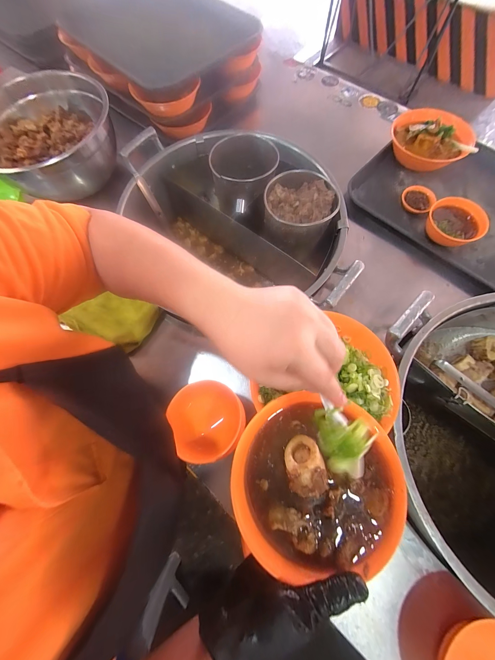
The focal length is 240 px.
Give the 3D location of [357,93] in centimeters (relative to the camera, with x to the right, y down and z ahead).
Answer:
(31.5, -67.7, 69.2)

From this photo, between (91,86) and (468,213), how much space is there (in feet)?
2.771

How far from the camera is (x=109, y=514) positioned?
20.4cm

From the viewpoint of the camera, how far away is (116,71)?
0.546 m

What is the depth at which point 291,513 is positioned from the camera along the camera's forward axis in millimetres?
246

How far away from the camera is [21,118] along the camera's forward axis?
0.552m

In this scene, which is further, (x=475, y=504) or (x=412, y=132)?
(x=475, y=504)

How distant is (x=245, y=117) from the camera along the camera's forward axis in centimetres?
67.3

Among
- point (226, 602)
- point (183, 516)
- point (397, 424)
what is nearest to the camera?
point (226, 602)

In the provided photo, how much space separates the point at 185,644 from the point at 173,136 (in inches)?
34.84

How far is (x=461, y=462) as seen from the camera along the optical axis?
2.033 ft

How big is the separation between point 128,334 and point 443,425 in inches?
31.60

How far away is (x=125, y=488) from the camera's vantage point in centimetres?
22.9

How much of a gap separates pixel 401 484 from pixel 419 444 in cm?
49.6

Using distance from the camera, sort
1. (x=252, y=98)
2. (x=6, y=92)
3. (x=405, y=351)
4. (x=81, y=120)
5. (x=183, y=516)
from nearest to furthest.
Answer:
(x=405, y=351), (x=6, y=92), (x=81, y=120), (x=252, y=98), (x=183, y=516)

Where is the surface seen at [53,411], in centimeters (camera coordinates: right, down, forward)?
(-15.5, 6.5, 19.2)

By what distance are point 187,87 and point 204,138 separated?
0.090 meters

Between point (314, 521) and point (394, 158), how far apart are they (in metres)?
0.726

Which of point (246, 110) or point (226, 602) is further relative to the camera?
point (246, 110)

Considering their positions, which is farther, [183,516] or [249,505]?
[183,516]

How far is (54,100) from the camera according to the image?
1.857 ft

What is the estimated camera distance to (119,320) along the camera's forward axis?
0.462 metres

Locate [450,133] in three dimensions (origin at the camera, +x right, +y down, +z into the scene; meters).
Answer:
(0.438, -0.423, 0.521)
